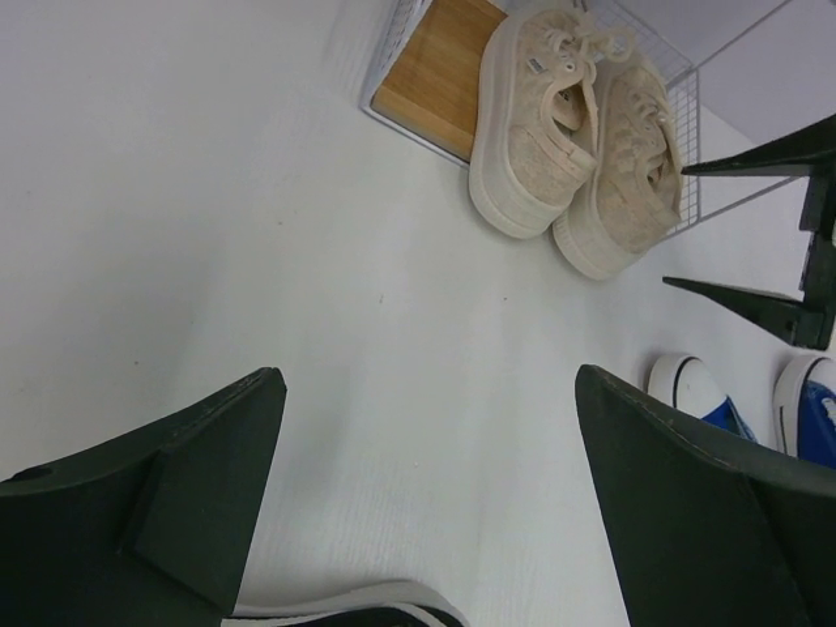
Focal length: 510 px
So in this shot, is the beige shoe @ (625, 209) right or left of the black-and-white sneaker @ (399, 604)?

right

To be centred horizontally in the shot, must the blue shoe @ (683, 384) move to the right or to the left?

left

The black-and-white sneaker is the target. Does the beige shoe @ (625, 209) need to go farther from the camera or closer to it to reach it? Answer with one word.

closer

